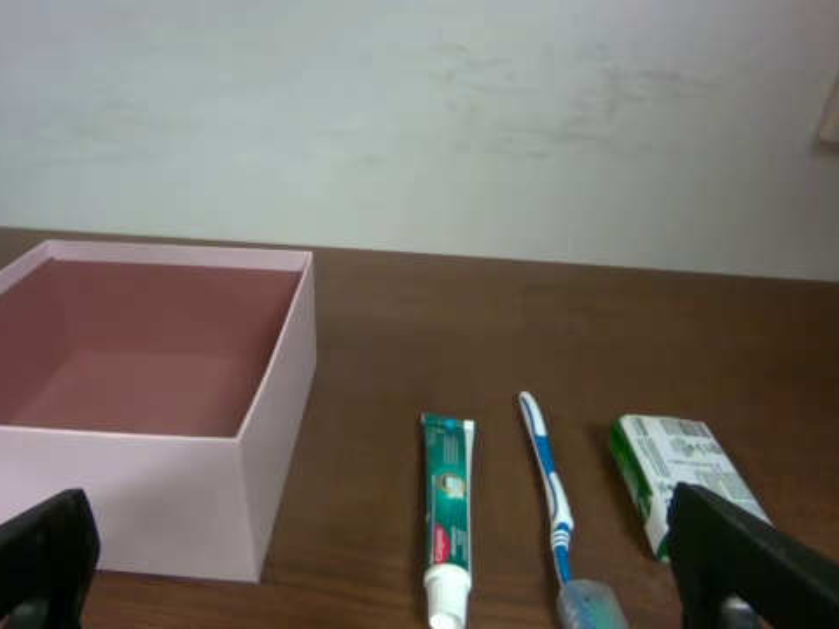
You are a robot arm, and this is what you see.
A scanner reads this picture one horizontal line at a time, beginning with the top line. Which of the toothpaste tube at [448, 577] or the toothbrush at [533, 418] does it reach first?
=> the toothbrush
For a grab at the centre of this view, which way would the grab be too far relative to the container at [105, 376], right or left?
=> right
